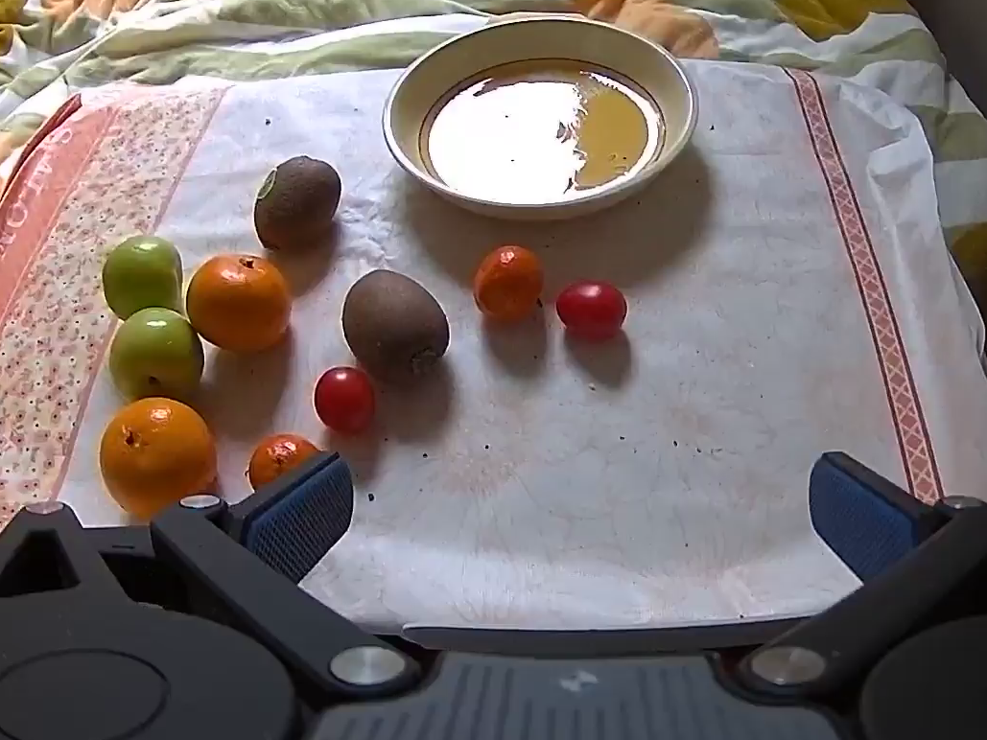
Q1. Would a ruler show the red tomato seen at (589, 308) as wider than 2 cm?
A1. yes

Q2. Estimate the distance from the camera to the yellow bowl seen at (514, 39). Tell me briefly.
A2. 49.9 cm.

